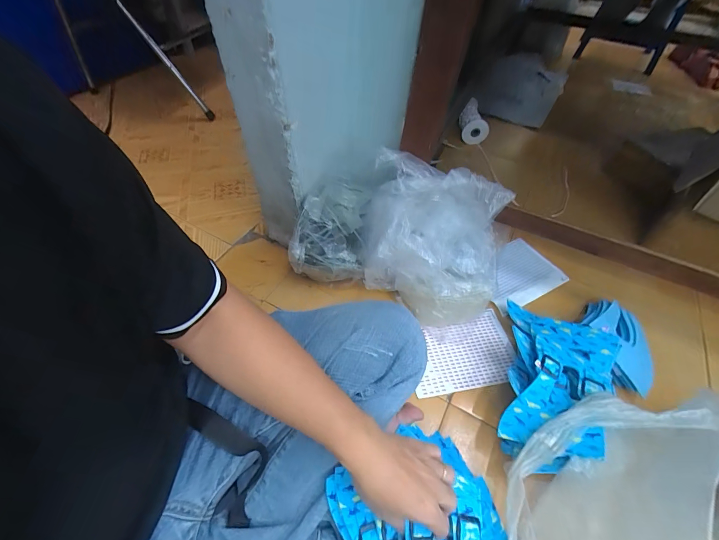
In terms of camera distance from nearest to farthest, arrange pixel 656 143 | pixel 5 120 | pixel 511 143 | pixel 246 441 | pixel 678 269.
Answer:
pixel 5 120 → pixel 246 441 → pixel 678 269 → pixel 656 143 → pixel 511 143

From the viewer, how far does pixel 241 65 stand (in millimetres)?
447

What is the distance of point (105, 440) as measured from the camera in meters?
0.236

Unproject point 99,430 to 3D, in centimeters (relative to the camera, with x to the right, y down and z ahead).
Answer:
(-18.8, 11.5, 22.9)

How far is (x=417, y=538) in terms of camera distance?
347 mm

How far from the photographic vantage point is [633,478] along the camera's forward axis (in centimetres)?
41.6

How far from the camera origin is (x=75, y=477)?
0.217 meters

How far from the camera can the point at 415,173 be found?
21.43 inches

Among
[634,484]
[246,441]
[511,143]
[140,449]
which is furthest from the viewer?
[511,143]

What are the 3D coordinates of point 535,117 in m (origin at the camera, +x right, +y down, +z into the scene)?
(0.646, -0.562, 1.182)

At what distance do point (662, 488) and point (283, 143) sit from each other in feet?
2.240

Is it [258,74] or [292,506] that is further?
[258,74]

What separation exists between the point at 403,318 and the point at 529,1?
64.24 inches

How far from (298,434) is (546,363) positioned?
372mm

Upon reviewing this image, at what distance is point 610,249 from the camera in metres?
0.561

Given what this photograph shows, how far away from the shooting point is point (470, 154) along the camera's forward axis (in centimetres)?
111.4

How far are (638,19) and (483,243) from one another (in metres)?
1.772

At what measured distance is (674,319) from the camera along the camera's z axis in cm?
67.3

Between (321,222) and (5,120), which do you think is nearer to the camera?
(5,120)

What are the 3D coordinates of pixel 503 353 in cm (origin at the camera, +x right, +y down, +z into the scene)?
(27.1, 15.7, 60.9)

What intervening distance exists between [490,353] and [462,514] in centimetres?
29.8

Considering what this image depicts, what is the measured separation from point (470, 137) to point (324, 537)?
1079 millimetres

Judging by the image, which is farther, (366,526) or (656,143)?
(656,143)
